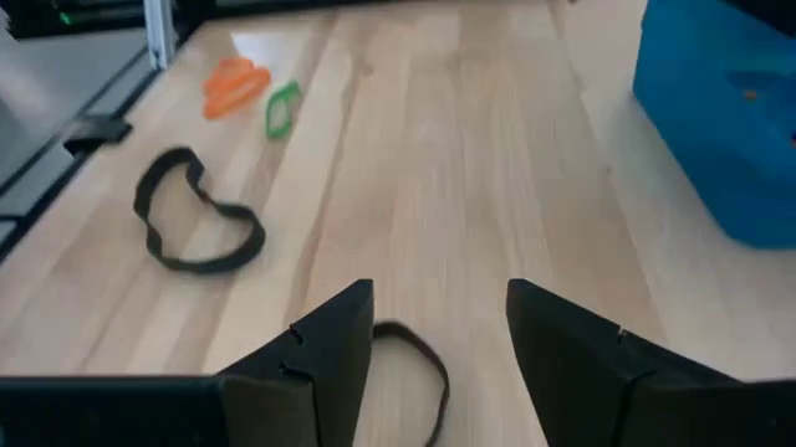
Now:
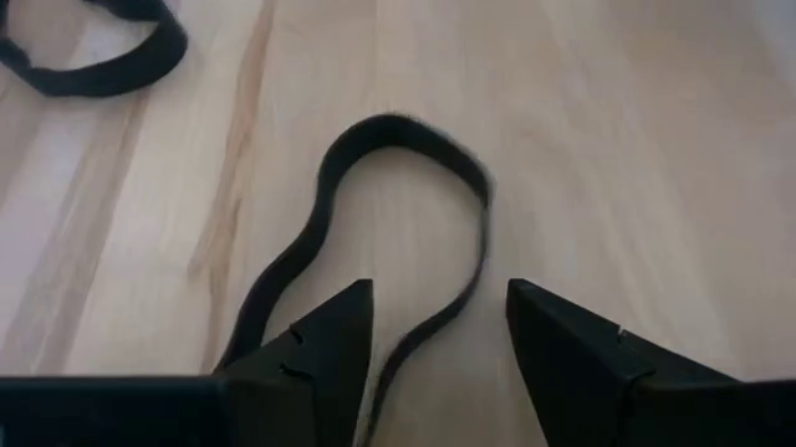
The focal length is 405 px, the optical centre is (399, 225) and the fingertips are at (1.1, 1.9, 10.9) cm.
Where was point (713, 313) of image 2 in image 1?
out of view
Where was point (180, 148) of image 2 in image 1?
[254, 317]
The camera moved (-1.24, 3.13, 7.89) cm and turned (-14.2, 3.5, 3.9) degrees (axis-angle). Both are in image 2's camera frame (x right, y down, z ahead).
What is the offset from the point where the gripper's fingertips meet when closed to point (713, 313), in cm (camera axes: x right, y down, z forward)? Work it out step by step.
In image 1: out of view, so can't triangulate
Estimated depth ≈ 10.8 cm
Right of the camera = (x − centre x) × depth / focal length = (713 − 399) × 10.8 / 405 = 8.4 cm
Down from the camera = (y − centre y) × depth / focal length = (313 − 225) × 10.8 / 405 = 2.3 cm
Offset = (right, down, depth) − fingertips = (8.4, 2.3, 10.8) − (1.1, 1.9, 10.9) = (7.3, 0.4, -0.1) cm
Is that point where the fingertips would close? no
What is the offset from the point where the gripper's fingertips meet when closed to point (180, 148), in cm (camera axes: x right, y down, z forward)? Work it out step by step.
In image 1: (254, 317)
Lens distortion: small
Corrected for the turn = (254, 317) rotated by (14.2, -3.5, -3.9) degrees = (233, 226)
Parallax in y = 226 − 148 = 78 px
Pixels from centre = 226 − 225 = 1 px
Depth = (focal length × move down − pixels from centre × move ahead) / parallax = (405 × 3.13 − 1 × 7.89) / 78 = (1267.65 − 7.89) / 78 = 1259.76 / 78 = 16.2 cm
Right of the camera = (x − centre x) × depth / focal length = (180 − 399) × 16.2 / 405 = -8.8 cm
Down from the camera = (y − centre y) × depth / focal length = (148 − 225) × 16.2 / 405 = -3.1 cm
Offset = (right, down, depth) − fingertips = (-8.8, -3.1, 16.2) − (1.1, 1.9, 10.9) = (-9.9, -5.0, 5.3) cm
Is that point where the fingertips would close? no
